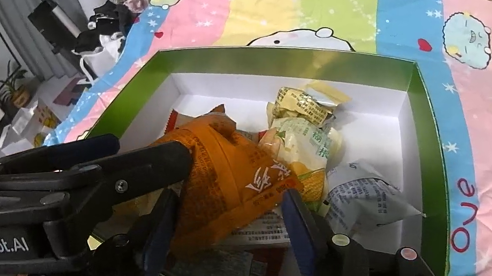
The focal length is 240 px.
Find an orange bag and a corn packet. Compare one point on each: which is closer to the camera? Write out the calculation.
Orange bag: at (229, 176), depth ≈ 11.8 cm
Corn packet: at (307, 153), depth ≈ 15.1 cm
Depths: 11.8 < 15.1
Closer to the camera: orange bag
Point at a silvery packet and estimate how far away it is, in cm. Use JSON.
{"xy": [367, 199], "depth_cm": 12.3}
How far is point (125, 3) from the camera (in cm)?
49.6
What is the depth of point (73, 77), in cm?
146.5
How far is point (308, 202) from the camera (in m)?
0.13
